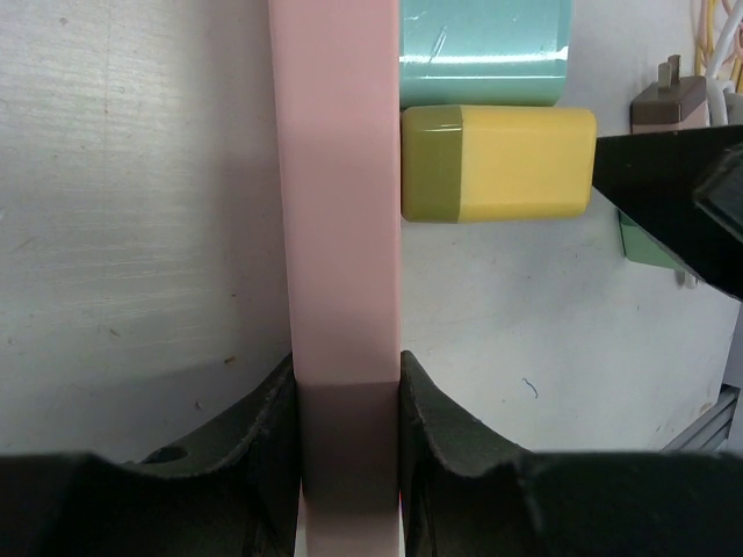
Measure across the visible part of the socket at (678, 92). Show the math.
Real span ~ 3.7 cm
Edge pixels: (639, 95), (705, 90)
Span in the image = sqrt((705 - 639)**2 + (95 - 90)**2) = 66 px
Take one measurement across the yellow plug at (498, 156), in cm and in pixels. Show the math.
Real span ~ 2.7 cm
Edge pixels: (498, 106), (498, 219)
Span in the image = 219 - 106 = 113 px
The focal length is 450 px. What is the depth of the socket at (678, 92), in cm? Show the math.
Depth = focal length * real span / span in the image = 450 * 3.7 / 66 = 25.2 cm
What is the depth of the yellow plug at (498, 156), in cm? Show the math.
Depth = focal length * real span / span in the image = 450 * 2.7 / 113 = 10.8 cm
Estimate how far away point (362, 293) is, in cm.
10.6
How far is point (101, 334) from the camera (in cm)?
11.2
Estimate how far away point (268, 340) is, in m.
0.142
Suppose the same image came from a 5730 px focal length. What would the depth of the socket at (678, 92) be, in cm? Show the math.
Depth = focal length * real span / span in the image = 5730 * 3.7 / 66 = 321.2 cm
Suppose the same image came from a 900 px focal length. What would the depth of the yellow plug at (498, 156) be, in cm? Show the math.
Depth = focal length * real span / span in the image = 900 * 2.7 / 113 = 21.5 cm
